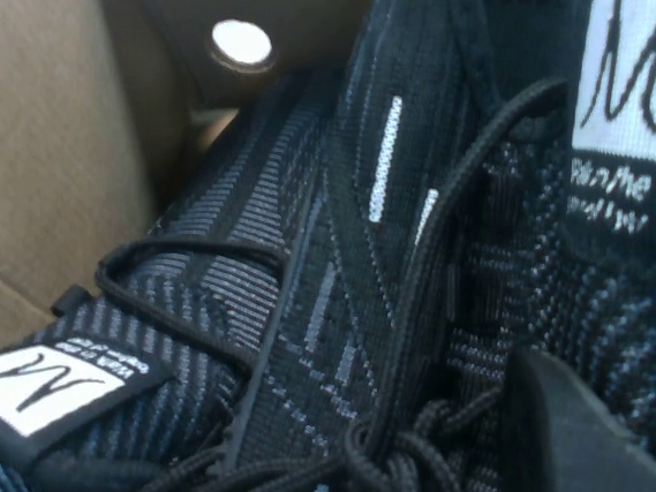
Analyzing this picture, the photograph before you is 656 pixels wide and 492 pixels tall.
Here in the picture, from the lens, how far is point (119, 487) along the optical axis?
0.155m

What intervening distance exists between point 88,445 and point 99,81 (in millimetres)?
154

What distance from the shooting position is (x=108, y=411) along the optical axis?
15.7cm

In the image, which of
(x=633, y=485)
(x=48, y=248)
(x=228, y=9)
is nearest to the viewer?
(x=633, y=485)

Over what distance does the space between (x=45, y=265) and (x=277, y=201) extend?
3.09 inches

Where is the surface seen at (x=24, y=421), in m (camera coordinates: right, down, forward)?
(-0.064, 0.037, 0.146)

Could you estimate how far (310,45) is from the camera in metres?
0.278

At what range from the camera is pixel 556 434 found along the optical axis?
8.1 cm

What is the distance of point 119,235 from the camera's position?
0.271 metres

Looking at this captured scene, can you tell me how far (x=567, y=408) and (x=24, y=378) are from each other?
0.123 m

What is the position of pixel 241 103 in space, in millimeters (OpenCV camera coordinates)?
(-39, -64, 314)

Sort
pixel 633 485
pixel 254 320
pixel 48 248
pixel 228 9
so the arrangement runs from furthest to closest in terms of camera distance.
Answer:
pixel 228 9 → pixel 48 248 → pixel 254 320 → pixel 633 485

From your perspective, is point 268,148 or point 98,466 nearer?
point 98,466

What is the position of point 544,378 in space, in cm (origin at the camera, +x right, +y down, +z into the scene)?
(3.0, 1.8, 9.8)

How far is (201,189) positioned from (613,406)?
180mm

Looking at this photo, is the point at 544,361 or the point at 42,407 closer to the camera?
the point at 544,361

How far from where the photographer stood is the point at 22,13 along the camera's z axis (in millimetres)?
218

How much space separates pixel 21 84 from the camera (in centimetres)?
21.7

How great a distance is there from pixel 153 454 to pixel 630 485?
12.0cm

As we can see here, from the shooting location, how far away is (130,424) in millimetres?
161

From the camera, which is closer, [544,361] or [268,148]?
[544,361]

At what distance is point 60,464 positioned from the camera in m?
0.146

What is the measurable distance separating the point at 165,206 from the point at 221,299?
0.369ft
